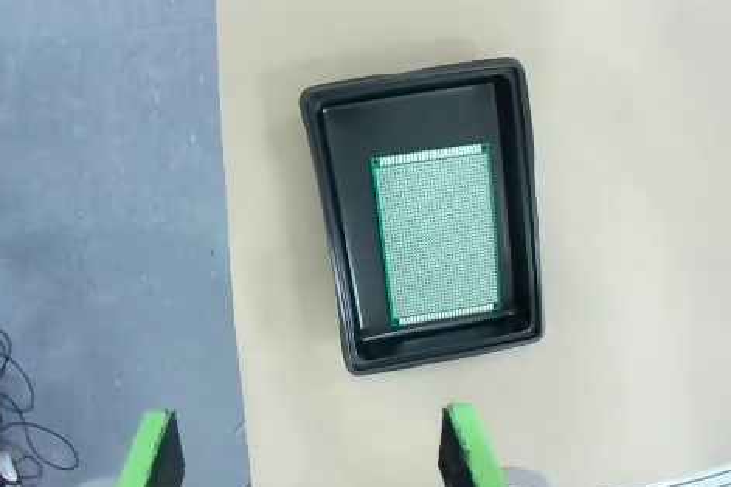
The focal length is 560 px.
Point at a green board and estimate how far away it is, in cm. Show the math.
Position in the image: (436, 211)
Endpoints: (382, 242), (496, 227)
Apparent span = √((496 - 382)² + (242 - 227)²) = 115 px
Actual span ≈ 8.0 cm
Distance = focal length · actual span / apparent span = 560 · 8.0 / 115 = 39.0 cm
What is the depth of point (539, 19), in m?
0.33
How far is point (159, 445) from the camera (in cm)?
12.8
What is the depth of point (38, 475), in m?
1.53
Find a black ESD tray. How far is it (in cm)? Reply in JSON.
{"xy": [467, 103], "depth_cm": 34.3}
